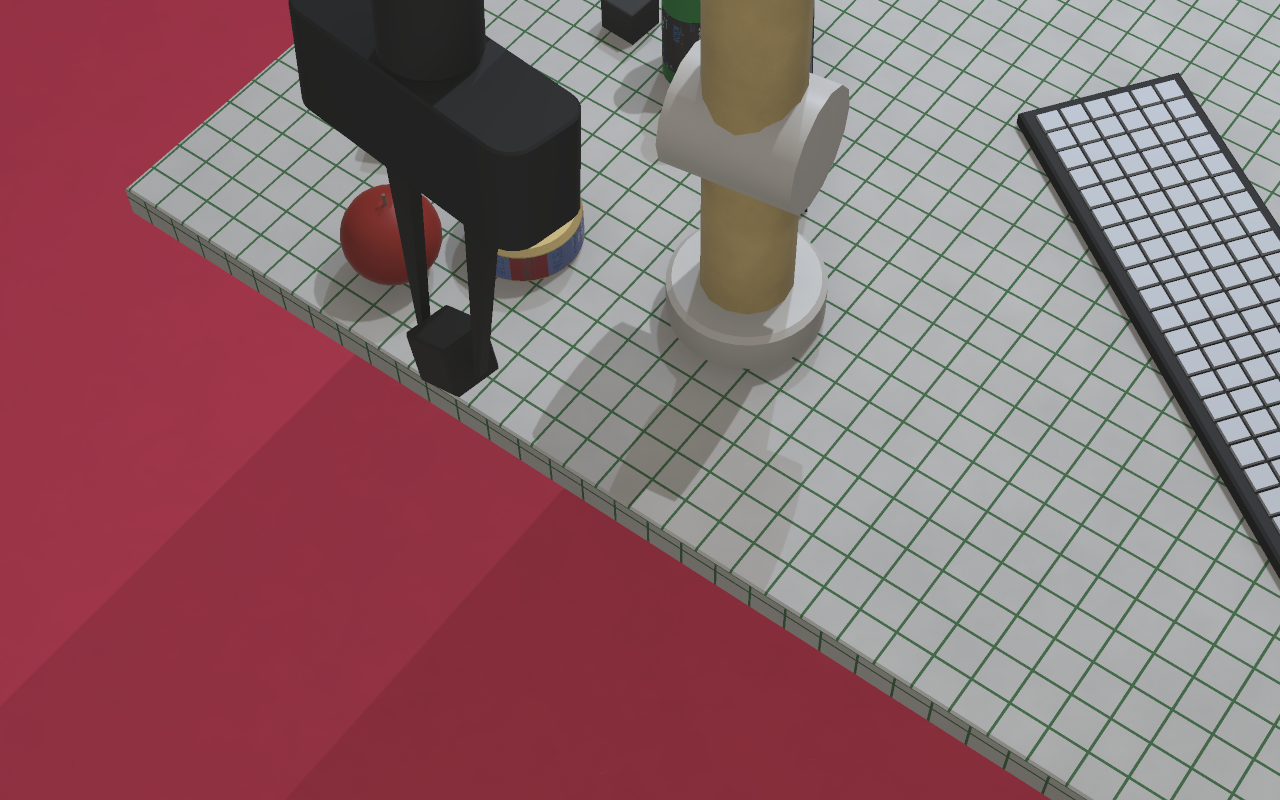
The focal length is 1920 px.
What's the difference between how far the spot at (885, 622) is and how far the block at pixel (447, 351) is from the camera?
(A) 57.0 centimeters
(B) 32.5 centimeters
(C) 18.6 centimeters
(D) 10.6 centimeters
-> B
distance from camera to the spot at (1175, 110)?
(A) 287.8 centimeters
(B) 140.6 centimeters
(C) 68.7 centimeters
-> B
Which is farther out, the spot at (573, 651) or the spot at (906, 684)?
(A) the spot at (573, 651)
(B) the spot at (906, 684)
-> A
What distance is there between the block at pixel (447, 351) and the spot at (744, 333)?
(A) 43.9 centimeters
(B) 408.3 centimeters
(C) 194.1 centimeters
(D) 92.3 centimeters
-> A
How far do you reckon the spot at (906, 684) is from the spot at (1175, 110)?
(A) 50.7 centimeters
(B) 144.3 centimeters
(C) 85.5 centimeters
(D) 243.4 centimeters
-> A
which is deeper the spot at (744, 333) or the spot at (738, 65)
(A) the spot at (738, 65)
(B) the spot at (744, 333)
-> B
